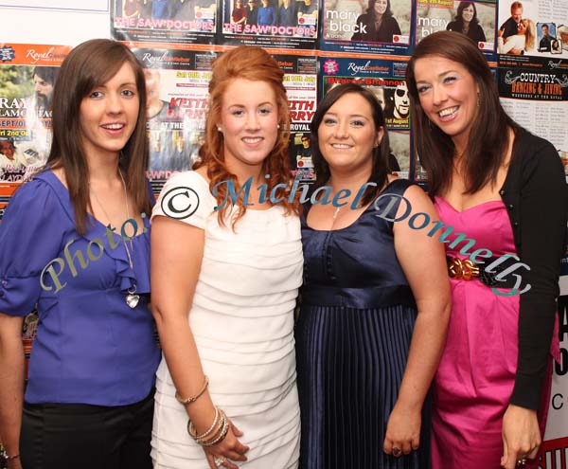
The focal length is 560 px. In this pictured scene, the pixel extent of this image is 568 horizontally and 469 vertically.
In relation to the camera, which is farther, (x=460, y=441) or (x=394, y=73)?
(x=394, y=73)

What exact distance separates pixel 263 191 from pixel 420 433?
86cm

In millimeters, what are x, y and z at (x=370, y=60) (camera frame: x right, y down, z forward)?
(369, -742, 2367)

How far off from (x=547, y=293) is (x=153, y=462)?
46.2 inches

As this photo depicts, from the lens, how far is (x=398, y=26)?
7.82 feet

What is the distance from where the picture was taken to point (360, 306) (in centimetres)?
162

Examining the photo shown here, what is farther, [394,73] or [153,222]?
[394,73]

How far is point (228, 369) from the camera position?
4.87 ft

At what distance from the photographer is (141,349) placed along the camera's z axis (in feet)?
5.04

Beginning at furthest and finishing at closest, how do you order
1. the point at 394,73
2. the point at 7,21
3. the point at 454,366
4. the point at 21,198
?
the point at 394,73 → the point at 7,21 → the point at 454,366 → the point at 21,198

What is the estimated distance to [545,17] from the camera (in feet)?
8.44

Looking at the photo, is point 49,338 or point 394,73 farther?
point 394,73

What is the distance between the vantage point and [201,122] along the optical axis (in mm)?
2227

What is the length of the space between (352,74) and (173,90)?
2.46 feet

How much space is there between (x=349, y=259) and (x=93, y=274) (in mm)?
702

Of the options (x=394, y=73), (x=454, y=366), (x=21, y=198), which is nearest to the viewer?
(x=21, y=198)

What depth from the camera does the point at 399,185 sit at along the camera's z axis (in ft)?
5.40

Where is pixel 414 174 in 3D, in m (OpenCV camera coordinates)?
(0.57, -0.26, 2.44)

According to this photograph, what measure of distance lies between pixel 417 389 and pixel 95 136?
1.13 m

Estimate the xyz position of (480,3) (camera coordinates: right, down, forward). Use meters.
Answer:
(0.87, -1.02, 2.46)

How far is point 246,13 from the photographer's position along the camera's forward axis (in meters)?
2.21

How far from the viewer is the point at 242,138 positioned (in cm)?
153

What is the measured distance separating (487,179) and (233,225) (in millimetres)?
753
